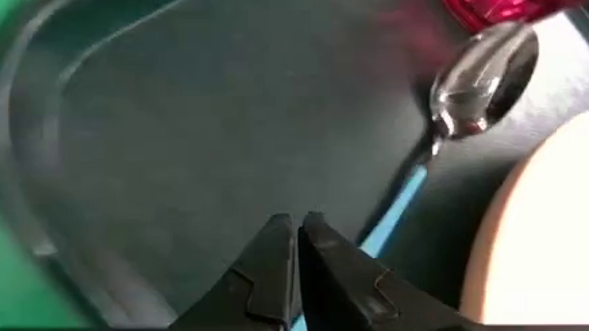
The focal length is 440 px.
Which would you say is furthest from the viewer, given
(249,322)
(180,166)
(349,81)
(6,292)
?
(349,81)

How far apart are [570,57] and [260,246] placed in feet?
0.851

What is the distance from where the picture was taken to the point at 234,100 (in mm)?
183

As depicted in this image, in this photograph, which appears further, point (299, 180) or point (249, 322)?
point (299, 180)

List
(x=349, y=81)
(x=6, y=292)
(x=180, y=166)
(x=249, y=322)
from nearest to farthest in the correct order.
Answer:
(x=249, y=322) < (x=6, y=292) < (x=180, y=166) < (x=349, y=81)

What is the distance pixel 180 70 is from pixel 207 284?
0.084m

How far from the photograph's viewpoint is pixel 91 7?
0.491 ft

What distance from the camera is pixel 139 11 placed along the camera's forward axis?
0.553 feet

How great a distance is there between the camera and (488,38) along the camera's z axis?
21.3cm

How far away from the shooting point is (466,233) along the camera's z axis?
212mm

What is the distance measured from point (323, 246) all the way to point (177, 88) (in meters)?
0.113

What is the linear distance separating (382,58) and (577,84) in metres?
0.130

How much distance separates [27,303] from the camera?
0.137 metres

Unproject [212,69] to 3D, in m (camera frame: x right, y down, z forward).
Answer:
(-0.034, -0.040, 0.181)

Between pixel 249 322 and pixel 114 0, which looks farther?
pixel 114 0

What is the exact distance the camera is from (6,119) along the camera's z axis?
0.142 metres

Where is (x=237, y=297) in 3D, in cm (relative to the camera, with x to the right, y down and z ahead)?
(-0.9, 2.0, 6.6)

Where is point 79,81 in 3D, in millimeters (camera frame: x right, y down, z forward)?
(-81, -31, 159)

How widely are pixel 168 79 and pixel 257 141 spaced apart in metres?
0.044

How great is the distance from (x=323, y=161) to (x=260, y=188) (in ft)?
0.102

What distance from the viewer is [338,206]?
7.47 inches

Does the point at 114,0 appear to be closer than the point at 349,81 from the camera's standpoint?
Yes

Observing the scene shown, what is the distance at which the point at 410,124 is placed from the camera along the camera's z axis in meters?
0.212
